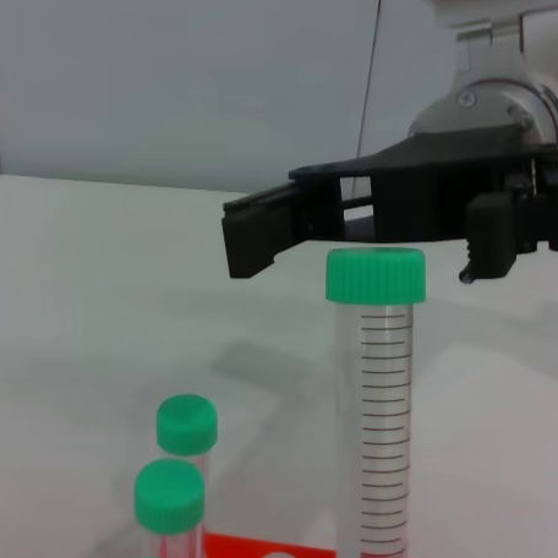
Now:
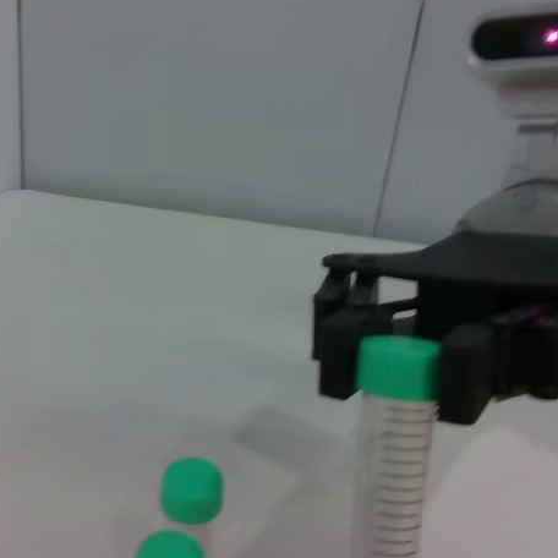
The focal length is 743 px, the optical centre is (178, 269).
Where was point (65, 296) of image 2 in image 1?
[50, 273]
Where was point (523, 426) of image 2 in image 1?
[507, 364]
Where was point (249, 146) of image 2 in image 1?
[222, 116]
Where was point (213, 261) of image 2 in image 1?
[195, 231]
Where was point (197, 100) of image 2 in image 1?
[168, 73]
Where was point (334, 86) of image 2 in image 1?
[303, 50]
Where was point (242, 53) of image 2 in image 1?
[210, 22]
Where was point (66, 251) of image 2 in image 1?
[48, 230]
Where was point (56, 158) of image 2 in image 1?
[31, 141]
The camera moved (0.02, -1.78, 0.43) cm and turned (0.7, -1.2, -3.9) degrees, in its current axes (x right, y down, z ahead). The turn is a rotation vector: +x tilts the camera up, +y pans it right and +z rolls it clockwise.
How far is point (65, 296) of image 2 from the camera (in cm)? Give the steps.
Same point in image 1: (50, 273)
Lens distortion: small
Corrected for the turn = (50, 273) rotated by (-0.7, 1.2, 3.9) degrees = (66, 274)
Shift in y = 274 - 296 = -22 px
Pixels from centre = 274 - 269 = 5 px
Depth = (focal length * move down - pixels from centre * move ahead) / shift = (743 * (-1.78) - 5 * 0.43) / (-22) = (-1322.54 - 2.15) / (-22) = -1324.69 / (-22) = 60.2 cm
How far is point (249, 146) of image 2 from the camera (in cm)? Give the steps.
Same point in image 1: (222, 116)
Lens distortion: small
Corrected for the turn = (222, 116) rotated by (-0.7, 1.2, 3.9) degrees = (247, 129)
Shift in y = 129 - 146 = -17 px
Pixels from centre = 129 - 269 = -140 px
Depth = (focal length * move down - pixels from centre * move ahead) / shift = (743 * (-1.78) - (-140) * 0.43) / (-17) = (-1322.54 - (-60.2)) / (-17) = -1262.34 / (-17) = 74.3 cm
